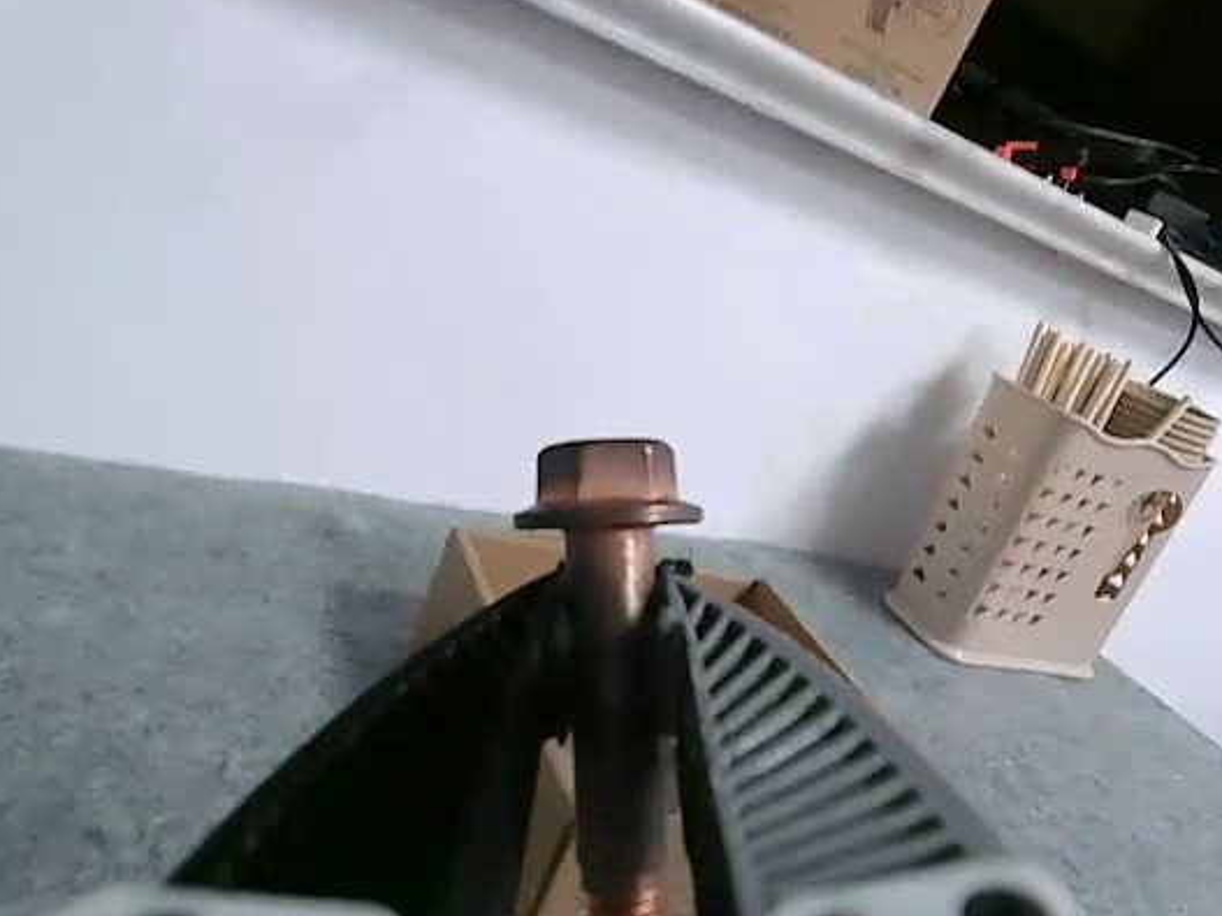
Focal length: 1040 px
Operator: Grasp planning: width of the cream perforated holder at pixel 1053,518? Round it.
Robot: About 0.13 meters
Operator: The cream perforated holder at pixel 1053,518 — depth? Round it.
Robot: About 0.58 meters
